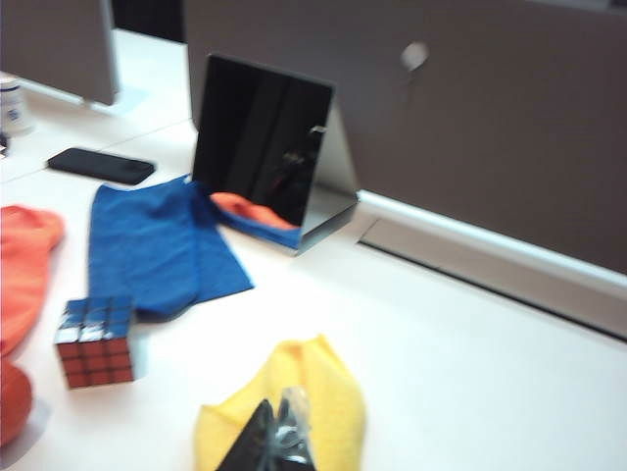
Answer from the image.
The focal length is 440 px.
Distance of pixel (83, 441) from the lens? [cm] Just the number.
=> 35.8
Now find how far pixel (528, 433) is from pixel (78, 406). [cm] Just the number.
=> 40.0
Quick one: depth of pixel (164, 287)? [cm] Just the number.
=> 51.1
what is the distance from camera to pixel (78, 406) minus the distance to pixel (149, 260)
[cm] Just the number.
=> -17.3
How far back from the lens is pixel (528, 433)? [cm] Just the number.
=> 41.1
